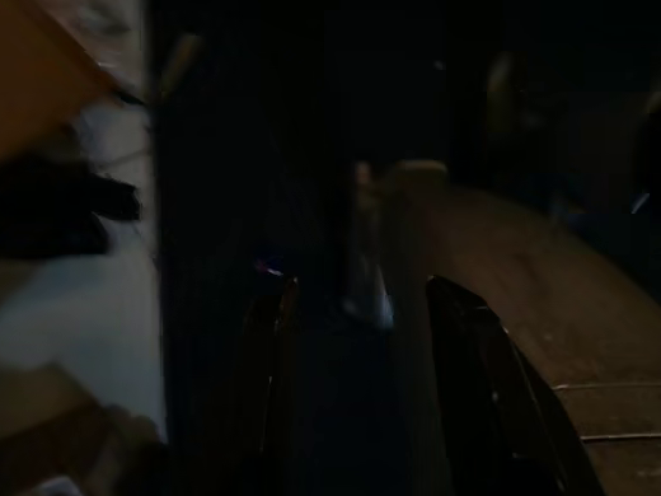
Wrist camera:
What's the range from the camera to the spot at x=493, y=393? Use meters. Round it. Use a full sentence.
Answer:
Relative to the camera, the spot at x=493, y=393 sits at a depth of 0.08m.
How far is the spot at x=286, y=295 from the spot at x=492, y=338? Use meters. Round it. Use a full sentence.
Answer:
The actual distance between the spot at x=286, y=295 and the spot at x=492, y=338 is close to 0.04m.
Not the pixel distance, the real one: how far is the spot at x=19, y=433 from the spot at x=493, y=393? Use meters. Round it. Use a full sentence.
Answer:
Going straight from the spot at x=19, y=433 to the spot at x=493, y=393 covers 0.94m.
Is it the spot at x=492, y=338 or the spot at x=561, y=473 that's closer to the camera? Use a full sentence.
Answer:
Checking the spot at x=492, y=338 against the spot at x=561, y=473, the one with less depth is the spot at x=561, y=473.
